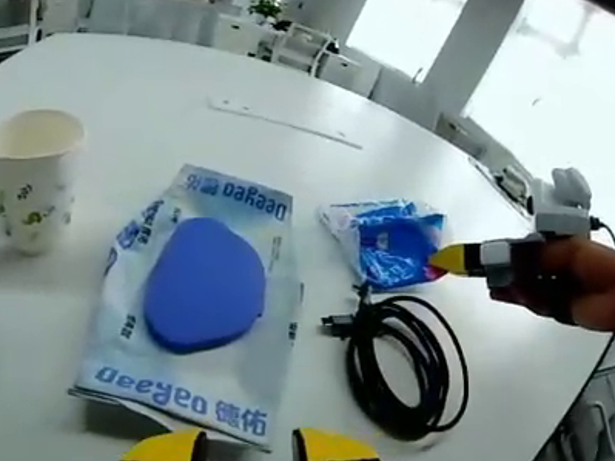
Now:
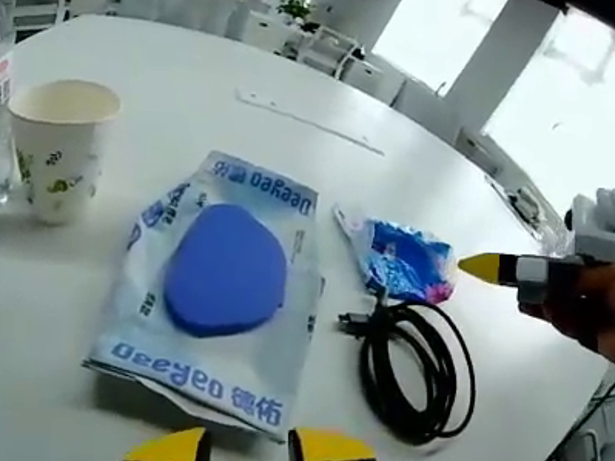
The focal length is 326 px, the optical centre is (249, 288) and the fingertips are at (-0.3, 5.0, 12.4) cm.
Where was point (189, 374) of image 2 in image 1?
[171, 393]
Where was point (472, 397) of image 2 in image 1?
[465, 386]
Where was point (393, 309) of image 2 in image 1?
[378, 306]
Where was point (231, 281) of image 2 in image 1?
[209, 295]
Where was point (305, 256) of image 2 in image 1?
[284, 263]
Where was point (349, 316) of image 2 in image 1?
[332, 319]
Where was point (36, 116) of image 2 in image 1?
[2, 153]
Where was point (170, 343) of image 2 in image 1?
[152, 363]
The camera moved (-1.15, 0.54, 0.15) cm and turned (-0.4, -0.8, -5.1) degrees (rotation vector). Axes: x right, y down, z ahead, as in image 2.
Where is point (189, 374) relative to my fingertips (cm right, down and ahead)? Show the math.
Match in image 1: (171, 393)
Lens distortion: too large to triangulate
Estimated depth ~ 14.5 cm
Right of the camera ~ -2.8 cm
Down from the camera ~ 4.0 cm
Offset = (right, down, depth) - fingertips = (-2.8, 4.0, 14.5) - (-0.3, 5.0, 12.4) = (-2.5, -1.0, 2.1) cm
Between the fingers? no
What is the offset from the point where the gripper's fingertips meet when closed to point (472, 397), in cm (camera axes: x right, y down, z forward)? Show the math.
Match in image 1: (465, 386)
Lens distortion: too large to triangulate
Estimated depth ~ 20.4 cm
Right of the camera ~ 17.6 cm
Down from the camera ~ 8.6 cm
Offset = (right, down, depth) - fingertips = (17.6, 8.6, 20.4) - (-0.3, 5.0, 12.4) = (17.9, 3.6, 8.0) cm
Between the fingers? no
